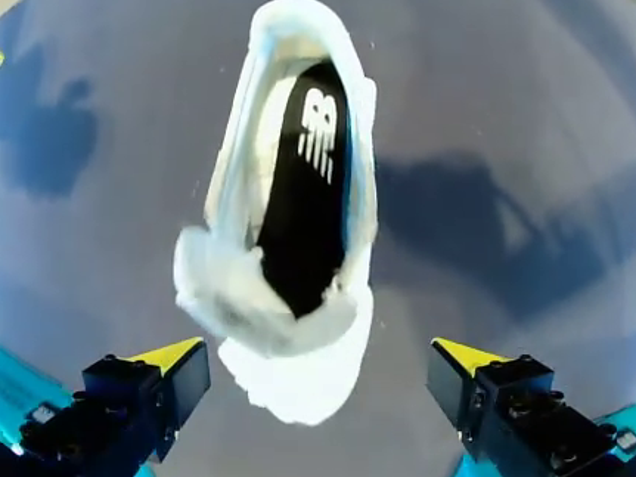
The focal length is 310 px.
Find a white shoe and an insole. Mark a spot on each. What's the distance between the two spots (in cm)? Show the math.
White shoe: pixel (284, 173), depth ≈ 19.7 cm
Insole: pixel (316, 118), depth ≈ 19.2 cm
Gap across the image ≈ 4.1 cm
Depth gap = 19.7 - 19.2 = 0.5 cm
Total distance = √(gap across the image² + depth gap²) = √(4.1² + 0.5²) = 4.1 cm
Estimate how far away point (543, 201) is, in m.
0.23
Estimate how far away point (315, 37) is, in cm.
13.5
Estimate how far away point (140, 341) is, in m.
0.27
